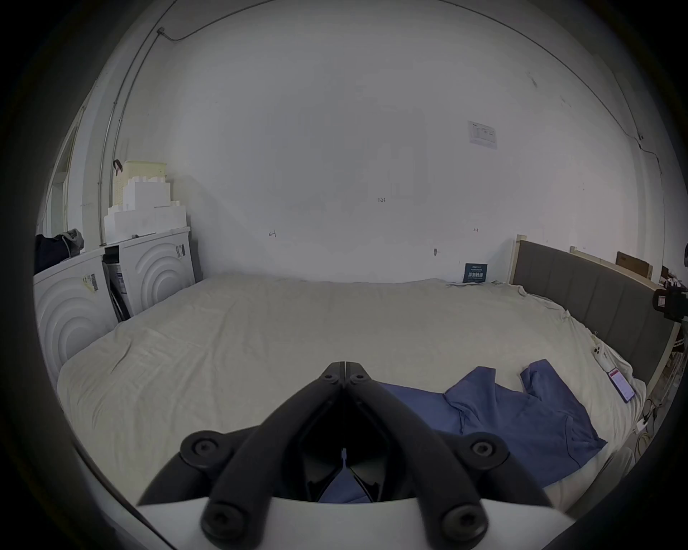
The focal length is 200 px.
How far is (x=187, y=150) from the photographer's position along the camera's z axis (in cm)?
101.9

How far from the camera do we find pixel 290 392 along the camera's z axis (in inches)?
15.33

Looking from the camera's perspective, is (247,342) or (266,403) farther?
(247,342)

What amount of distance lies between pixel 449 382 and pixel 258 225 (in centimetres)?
122.5

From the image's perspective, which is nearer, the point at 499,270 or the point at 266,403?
the point at 266,403

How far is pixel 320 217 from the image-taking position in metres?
1.12

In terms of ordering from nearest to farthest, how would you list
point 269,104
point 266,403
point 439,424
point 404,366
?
1. point 439,424
2. point 266,403
3. point 404,366
4. point 269,104

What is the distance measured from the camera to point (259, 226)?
1.16m

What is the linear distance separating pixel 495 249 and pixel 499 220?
19.2cm

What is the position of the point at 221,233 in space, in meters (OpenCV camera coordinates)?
(-0.823, -0.282, 1.188)

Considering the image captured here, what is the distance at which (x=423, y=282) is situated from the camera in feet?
3.64

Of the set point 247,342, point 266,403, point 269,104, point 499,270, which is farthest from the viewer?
point 499,270

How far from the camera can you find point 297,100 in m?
0.91

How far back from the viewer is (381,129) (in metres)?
0.95

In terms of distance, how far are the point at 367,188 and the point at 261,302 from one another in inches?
31.85

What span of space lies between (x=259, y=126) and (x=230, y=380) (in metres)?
1.34

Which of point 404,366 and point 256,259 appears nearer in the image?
point 404,366

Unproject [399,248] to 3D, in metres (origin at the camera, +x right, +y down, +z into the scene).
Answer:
(0.315, -0.159, 1.145)

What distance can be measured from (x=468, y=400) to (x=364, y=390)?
43.8 centimetres

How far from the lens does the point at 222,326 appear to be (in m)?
0.62

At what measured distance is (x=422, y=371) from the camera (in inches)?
17.87

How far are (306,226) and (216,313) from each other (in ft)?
2.25

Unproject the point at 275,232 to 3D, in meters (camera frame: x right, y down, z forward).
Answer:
(-0.415, -0.260, 1.164)
